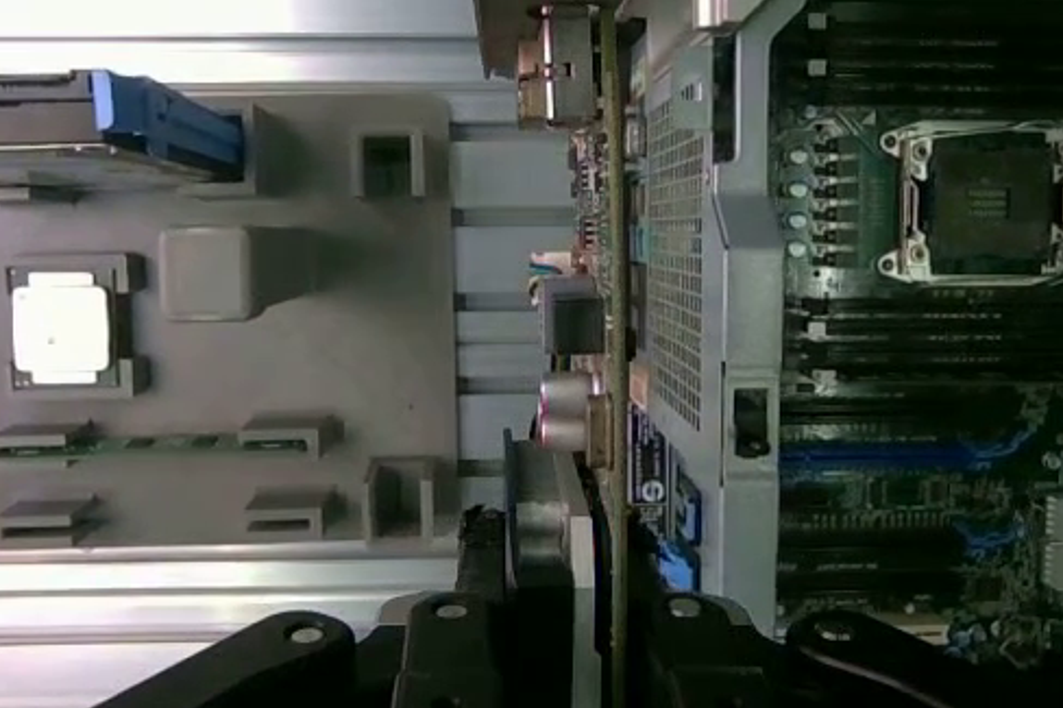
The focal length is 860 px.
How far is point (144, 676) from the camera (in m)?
0.408
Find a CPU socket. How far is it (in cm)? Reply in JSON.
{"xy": [990, 188], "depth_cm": 38.9}
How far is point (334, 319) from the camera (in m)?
0.398
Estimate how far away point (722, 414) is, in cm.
24.1
